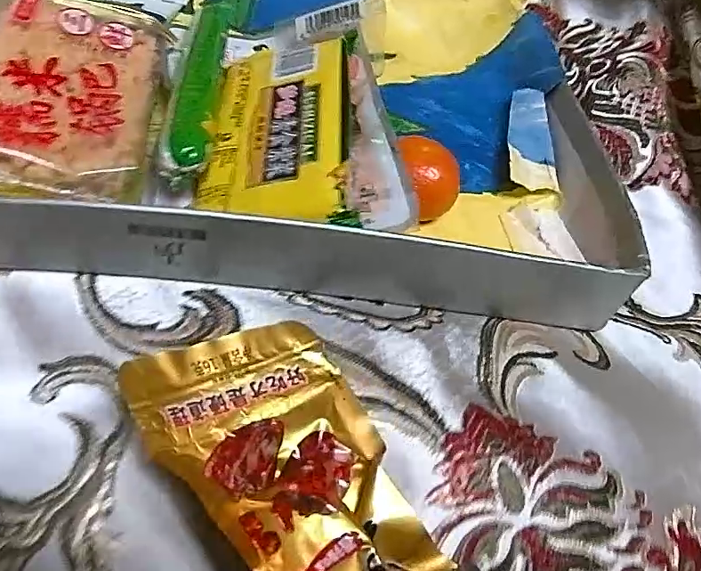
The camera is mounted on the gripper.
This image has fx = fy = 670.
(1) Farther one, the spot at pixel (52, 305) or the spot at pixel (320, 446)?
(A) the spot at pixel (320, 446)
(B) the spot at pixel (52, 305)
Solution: (B) the spot at pixel (52, 305)
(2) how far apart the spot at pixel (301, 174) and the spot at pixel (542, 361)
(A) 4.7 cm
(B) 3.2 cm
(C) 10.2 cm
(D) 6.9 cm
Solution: (C) 10.2 cm
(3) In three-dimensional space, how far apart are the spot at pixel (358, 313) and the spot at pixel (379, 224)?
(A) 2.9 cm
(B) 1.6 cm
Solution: (A) 2.9 cm
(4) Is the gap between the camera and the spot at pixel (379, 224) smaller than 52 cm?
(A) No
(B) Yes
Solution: (B) Yes
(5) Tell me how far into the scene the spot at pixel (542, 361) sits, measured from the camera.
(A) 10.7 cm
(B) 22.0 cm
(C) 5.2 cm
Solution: (B) 22.0 cm
